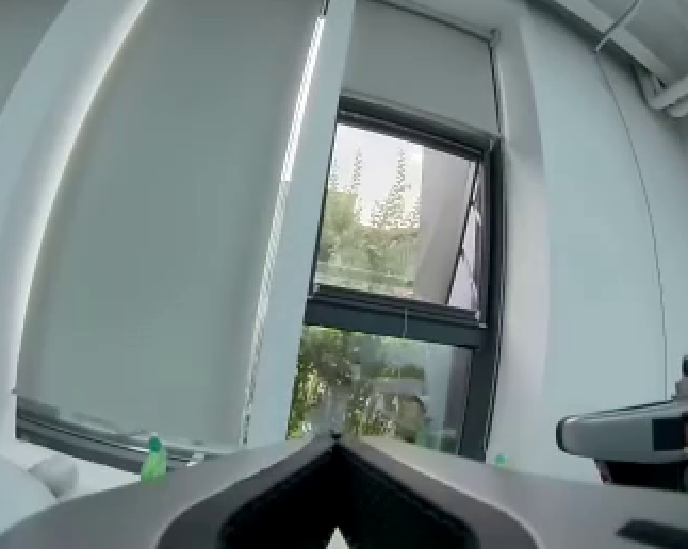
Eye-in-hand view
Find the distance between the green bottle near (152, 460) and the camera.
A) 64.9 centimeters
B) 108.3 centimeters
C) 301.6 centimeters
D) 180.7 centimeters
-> A) 64.9 centimeters
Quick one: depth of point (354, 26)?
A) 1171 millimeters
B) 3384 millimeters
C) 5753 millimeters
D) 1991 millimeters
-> A) 1171 millimeters
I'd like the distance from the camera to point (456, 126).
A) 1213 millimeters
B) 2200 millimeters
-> A) 1213 millimeters
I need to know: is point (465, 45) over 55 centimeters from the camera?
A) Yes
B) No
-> A) Yes
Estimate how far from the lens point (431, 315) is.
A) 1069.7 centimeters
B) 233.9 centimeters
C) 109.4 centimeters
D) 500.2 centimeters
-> C) 109.4 centimeters
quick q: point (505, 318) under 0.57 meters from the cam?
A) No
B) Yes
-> A) No
